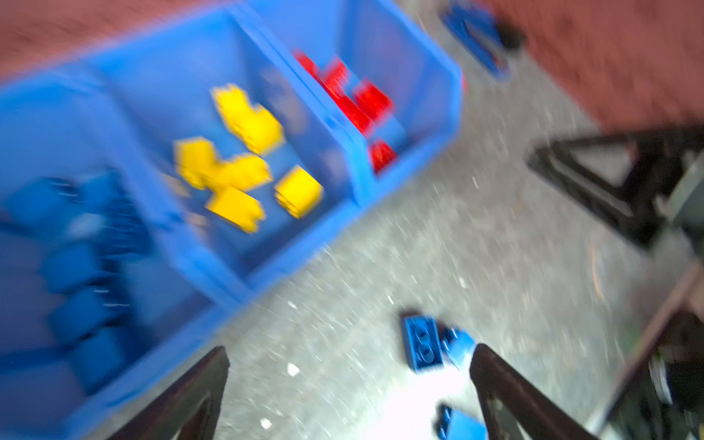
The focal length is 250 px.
Input: For lining up with the smooth-sided blue plastic brick at column 458, row 344, which lateral direction is correct for the gripper?
Output: Right
Input: In this photo, which way must the smooth-sided blue plastic brick at column 458, row 344 travel vertically to reach the yellow brick at column 299, row 190: up or down?
Output: Up
Input: As pictured, is the blue lego at column 424, row 355 to the left or the right of the gripper fingers?
Output: Right
